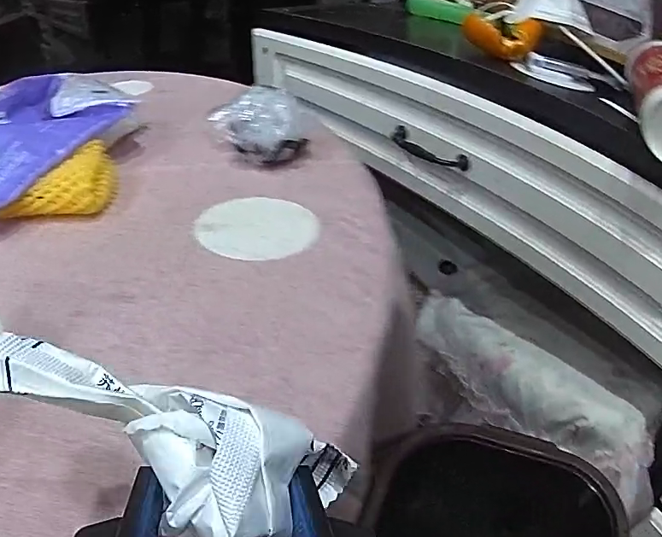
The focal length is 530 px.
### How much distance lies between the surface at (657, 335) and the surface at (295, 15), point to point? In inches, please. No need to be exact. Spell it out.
Twenty-five inches.

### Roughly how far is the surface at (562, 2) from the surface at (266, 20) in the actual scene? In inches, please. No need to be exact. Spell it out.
Eighteen inches.

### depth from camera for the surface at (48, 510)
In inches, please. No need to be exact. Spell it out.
Six inches.

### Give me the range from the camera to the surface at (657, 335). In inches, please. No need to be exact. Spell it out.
Seventeen inches.

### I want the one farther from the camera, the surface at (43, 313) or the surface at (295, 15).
The surface at (295, 15).

